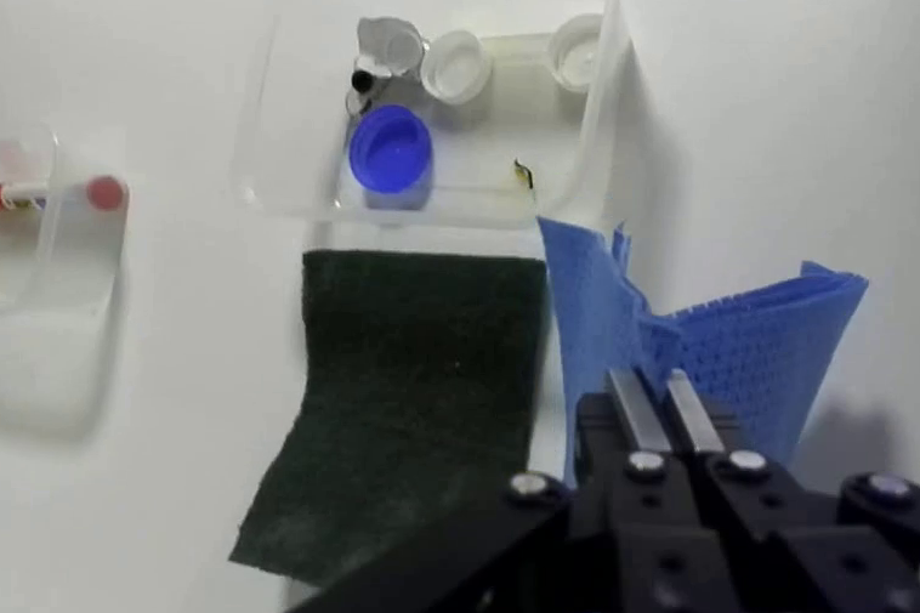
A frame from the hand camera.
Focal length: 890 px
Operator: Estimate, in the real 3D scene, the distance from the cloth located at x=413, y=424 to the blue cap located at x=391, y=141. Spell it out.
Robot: five inches
